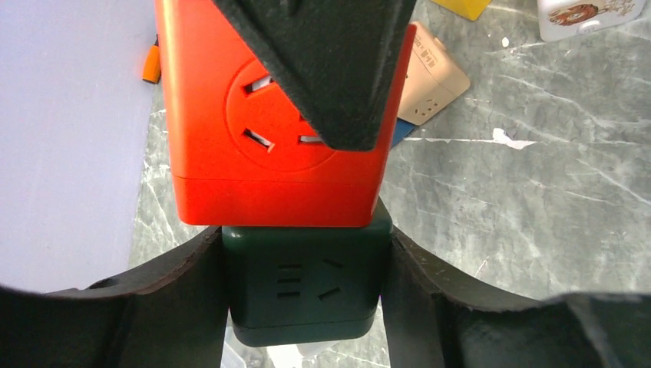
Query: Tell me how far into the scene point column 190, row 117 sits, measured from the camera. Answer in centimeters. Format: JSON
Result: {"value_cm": 7.8}
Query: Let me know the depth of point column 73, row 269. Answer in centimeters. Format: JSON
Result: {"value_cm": 53.3}
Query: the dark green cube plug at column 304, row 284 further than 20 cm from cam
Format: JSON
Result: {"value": false}
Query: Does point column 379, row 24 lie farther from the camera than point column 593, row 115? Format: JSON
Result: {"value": false}
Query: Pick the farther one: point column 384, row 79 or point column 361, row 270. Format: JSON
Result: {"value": "point column 361, row 270"}
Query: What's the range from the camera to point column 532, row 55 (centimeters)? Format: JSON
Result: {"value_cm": 26.4}
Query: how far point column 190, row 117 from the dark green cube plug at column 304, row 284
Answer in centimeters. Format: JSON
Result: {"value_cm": 6.3}
